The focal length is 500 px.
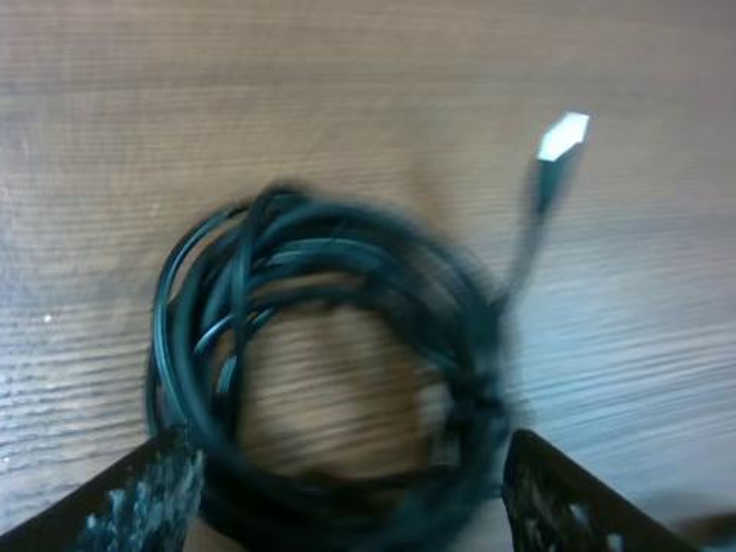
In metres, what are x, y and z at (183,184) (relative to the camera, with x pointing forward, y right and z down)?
(0.134, -0.050, -0.025)

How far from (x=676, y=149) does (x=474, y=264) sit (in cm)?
11.0

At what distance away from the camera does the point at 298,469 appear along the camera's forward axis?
129mm

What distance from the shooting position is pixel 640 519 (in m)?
0.063

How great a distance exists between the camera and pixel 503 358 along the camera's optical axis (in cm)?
15.5

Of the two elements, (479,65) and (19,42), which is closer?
(19,42)

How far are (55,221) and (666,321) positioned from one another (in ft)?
0.647

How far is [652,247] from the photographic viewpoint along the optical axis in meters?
0.186

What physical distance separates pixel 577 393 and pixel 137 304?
13.5 centimetres

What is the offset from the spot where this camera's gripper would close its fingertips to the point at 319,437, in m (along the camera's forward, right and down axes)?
(0.038, -0.010, 0.009)

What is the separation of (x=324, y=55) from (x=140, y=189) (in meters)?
0.071

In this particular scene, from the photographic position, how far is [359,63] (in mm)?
159

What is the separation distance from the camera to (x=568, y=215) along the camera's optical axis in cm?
17.6

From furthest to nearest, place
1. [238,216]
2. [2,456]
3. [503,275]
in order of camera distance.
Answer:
[503,275]
[238,216]
[2,456]

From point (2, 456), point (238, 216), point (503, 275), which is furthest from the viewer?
point (503, 275)

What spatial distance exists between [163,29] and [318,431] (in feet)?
0.397

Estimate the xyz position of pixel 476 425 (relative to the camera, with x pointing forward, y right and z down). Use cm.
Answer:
(14.2, 3.1, 4.2)

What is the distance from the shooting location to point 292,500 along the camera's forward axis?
11.5 centimetres

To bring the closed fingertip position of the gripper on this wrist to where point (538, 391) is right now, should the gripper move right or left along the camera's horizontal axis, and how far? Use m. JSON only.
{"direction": "right", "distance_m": 0.057}

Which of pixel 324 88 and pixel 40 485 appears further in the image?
pixel 324 88

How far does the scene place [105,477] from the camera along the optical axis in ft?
0.227

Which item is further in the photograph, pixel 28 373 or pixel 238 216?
pixel 238 216

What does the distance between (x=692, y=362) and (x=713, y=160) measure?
87 mm

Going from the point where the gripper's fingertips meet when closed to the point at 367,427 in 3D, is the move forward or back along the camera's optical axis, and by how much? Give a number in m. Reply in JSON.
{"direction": "forward", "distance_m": 0.042}

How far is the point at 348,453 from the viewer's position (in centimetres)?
13.4

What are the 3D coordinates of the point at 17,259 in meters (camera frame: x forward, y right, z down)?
(0.117, -0.085, -0.004)

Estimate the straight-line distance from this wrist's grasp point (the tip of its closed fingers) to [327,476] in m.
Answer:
0.042
